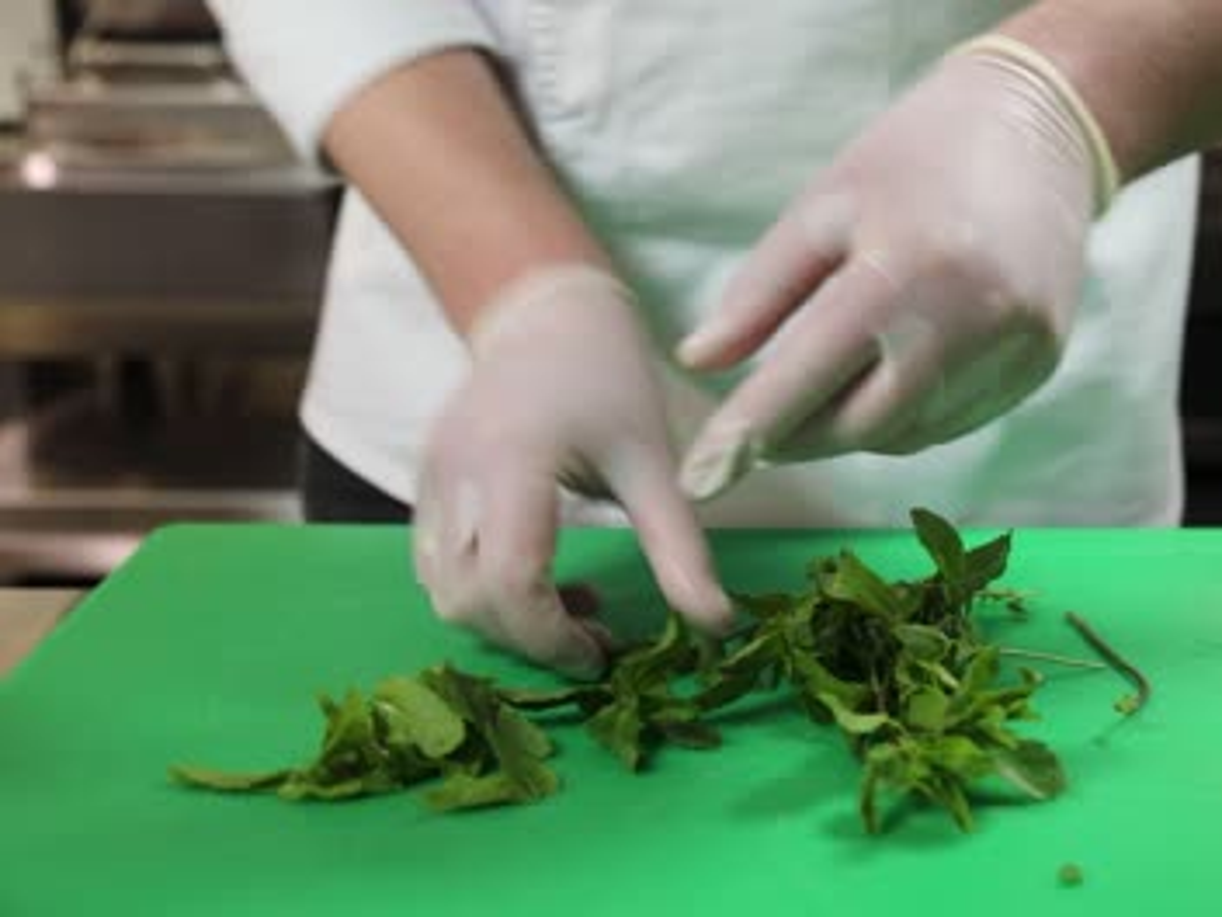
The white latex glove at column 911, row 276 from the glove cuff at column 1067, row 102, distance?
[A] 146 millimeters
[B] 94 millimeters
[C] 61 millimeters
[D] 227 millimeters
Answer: [B]
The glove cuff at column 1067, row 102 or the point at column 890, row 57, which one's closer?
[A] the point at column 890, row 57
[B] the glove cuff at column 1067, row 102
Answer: [B]
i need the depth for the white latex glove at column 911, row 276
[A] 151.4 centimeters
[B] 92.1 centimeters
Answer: [B]
